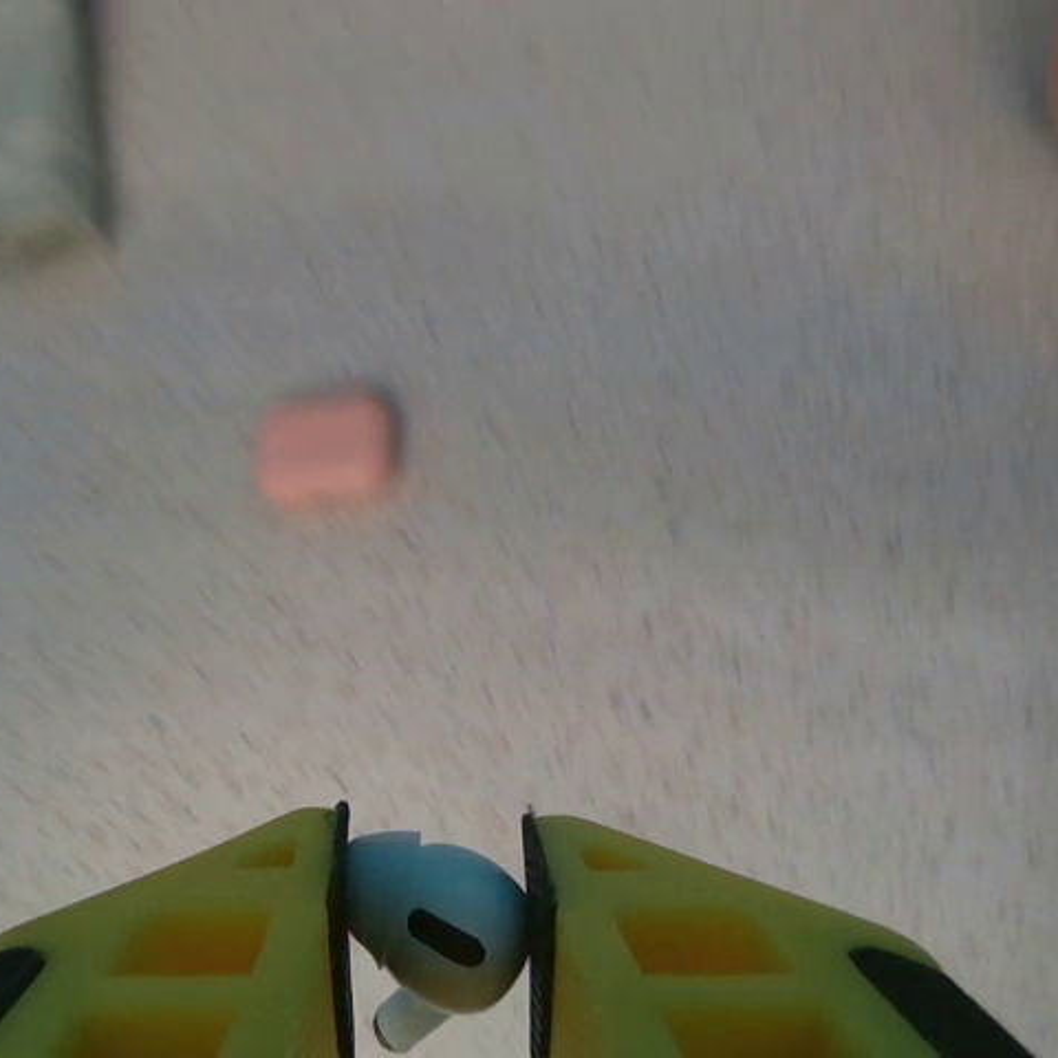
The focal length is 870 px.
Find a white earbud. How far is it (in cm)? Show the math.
Pixel: (433, 909)
Edges: (417, 834), (461, 1012)
Size in the image = √((461 - 417)² + (1012 - 834)²) = 183 px
Physical size ≈ 1.7 cm
Distance from the camera = focal length × physical size / size in the image = 870 × 1.7 / 183 = 8.1 cm
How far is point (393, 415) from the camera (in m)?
0.365
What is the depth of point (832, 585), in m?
0.303
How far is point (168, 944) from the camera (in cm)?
7.0
